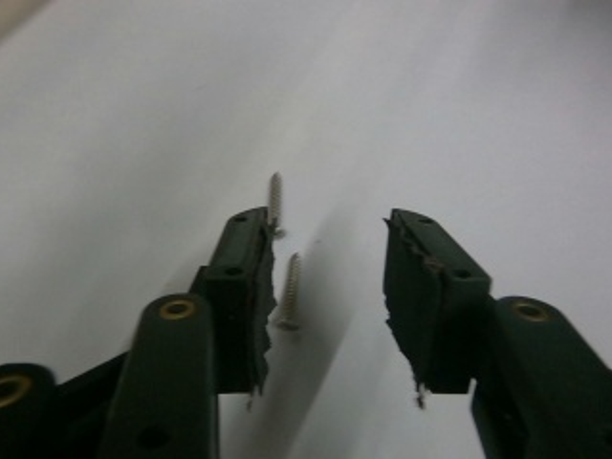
Q1. What's the depth to the white table at x=77, y=192?
A1. 13.1 cm

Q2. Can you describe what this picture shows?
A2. A dark two-fingered gripper is open above a pale surface, with two small metal screws lying near its left finger.

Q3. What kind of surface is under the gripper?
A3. A plain, whitish surface.

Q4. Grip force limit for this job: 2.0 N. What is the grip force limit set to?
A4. 2.0 N

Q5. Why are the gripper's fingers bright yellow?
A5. They aren't; they're dark, nearly black.

